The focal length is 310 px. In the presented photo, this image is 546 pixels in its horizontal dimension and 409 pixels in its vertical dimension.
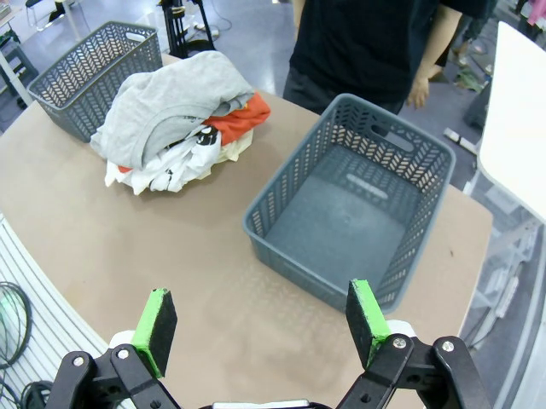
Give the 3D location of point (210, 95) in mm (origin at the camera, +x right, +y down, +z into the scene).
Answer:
(-96, -178, 444)

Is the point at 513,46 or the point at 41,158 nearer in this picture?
the point at 41,158

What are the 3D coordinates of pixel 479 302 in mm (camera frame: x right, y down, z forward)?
(1002, 443, 1229)

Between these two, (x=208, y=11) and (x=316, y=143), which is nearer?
(x=316, y=143)

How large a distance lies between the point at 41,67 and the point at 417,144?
3281 millimetres

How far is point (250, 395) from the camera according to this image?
402 mm

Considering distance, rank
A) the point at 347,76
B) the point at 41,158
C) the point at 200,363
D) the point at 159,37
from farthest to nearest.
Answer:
the point at 159,37
the point at 347,76
the point at 41,158
the point at 200,363

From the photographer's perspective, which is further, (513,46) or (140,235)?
(513,46)

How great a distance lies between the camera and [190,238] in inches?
20.06

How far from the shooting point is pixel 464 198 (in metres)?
0.55

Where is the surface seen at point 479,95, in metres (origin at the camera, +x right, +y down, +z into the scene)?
(1.421, -0.801, 1.698)

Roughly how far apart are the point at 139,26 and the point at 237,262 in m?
0.62

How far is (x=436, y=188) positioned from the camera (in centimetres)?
45.3

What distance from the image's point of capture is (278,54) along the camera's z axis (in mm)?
2081

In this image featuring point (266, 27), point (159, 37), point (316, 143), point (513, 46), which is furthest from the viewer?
point (266, 27)

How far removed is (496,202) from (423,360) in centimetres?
187.8

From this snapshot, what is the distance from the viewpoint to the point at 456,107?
190.4 cm

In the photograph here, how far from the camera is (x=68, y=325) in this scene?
556mm

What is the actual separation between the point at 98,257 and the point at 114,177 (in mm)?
146

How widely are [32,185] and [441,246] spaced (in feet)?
2.84

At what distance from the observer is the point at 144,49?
1.958 feet

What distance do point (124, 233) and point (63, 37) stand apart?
338.3cm

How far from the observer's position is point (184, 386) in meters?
0.40
